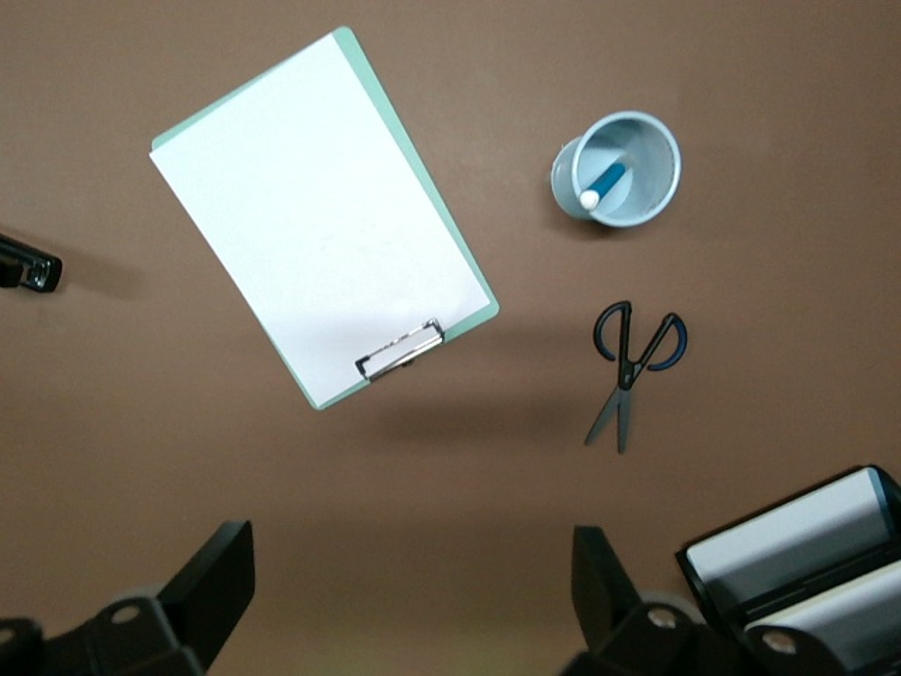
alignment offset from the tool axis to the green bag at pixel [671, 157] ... not in frame
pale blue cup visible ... yes
